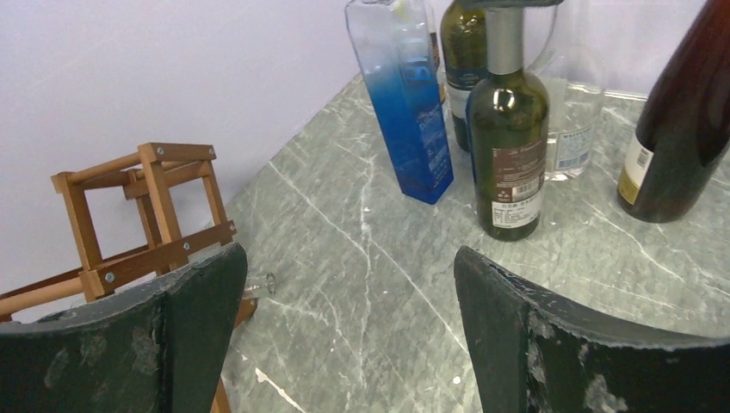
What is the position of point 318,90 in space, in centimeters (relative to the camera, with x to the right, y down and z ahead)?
(-9.2, -24.0, 75.4)

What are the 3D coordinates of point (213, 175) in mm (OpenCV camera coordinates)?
(-197, -44, 486)

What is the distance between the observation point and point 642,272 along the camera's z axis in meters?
0.389

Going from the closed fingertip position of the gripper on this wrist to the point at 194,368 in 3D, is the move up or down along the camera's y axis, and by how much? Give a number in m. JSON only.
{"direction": "down", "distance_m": 0.026}

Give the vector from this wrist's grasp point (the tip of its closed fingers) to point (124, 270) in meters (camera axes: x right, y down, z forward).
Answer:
(-0.194, 0.034, 0.158)

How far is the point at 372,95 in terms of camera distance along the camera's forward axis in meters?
0.425

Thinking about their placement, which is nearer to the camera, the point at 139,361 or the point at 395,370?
the point at 139,361

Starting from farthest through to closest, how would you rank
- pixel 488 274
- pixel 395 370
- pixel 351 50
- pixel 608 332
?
1. pixel 351 50
2. pixel 395 370
3. pixel 488 274
4. pixel 608 332

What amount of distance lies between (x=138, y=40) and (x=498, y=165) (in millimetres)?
491

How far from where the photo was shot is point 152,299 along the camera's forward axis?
8.5 centimetres

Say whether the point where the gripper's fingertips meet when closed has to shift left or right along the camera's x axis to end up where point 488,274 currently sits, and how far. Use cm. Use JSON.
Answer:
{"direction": "right", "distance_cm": 4.4}

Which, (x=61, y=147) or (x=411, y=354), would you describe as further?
(x=61, y=147)

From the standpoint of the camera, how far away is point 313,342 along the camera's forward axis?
1.474 ft

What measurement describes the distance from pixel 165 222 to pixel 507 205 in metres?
0.359

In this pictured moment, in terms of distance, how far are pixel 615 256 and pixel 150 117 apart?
631 millimetres

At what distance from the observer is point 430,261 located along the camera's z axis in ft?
1.545

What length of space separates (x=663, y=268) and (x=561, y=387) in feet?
1.370

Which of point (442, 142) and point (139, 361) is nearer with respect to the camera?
point (139, 361)

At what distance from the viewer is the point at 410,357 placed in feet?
1.330

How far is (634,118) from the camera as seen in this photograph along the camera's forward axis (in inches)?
20.48

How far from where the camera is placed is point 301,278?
20.25 inches

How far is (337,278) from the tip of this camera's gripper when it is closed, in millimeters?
357

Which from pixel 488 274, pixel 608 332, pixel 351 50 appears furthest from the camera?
pixel 351 50

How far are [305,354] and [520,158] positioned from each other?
325mm

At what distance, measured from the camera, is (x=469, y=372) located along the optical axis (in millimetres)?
379

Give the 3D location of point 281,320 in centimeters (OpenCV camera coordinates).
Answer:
(-10.7, 14.5, 48.2)

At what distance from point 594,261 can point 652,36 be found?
0.355m
